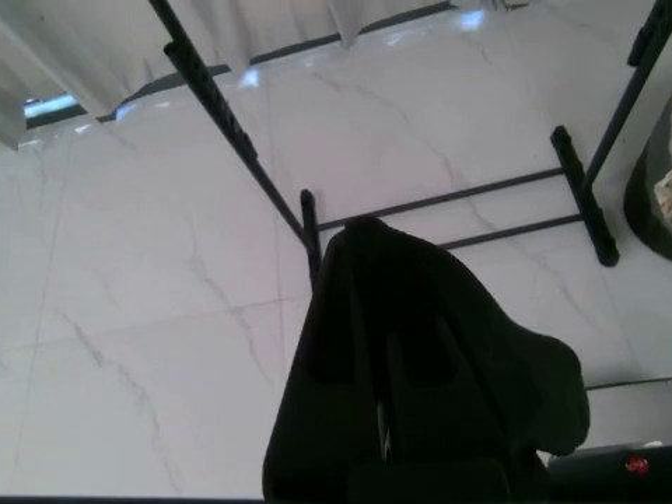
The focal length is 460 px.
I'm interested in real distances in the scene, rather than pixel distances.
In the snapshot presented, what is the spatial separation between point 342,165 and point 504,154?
460 millimetres

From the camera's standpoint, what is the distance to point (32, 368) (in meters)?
1.304

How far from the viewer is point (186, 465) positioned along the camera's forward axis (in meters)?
1.103

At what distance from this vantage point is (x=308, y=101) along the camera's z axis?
4.935 feet

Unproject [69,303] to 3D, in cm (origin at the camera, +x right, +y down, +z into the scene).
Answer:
(-82.2, 15.8, 137.4)

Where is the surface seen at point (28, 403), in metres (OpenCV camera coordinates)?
(-0.875, 0.433, 1.261)

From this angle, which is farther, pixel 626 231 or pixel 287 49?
pixel 287 49

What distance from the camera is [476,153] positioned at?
1.298 metres

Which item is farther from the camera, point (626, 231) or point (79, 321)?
point (79, 321)

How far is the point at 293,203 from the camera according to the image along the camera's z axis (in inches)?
53.25

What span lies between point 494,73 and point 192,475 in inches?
55.22

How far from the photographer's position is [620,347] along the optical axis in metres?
1.025

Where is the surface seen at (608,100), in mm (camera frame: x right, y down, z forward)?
(756, -422, 1279)

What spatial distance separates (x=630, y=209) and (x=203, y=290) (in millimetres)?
1117

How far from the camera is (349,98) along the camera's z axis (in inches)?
58.03

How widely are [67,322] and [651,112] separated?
1759mm

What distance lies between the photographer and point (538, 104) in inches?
52.01

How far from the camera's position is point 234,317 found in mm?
1244

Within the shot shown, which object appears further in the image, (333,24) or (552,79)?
(333,24)

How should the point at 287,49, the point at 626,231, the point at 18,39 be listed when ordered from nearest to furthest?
the point at 626,231
the point at 18,39
the point at 287,49

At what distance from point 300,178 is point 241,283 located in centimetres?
36.5

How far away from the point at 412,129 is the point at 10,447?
145.2cm

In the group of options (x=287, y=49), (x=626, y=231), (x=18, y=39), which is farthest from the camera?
(x=287, y=49)
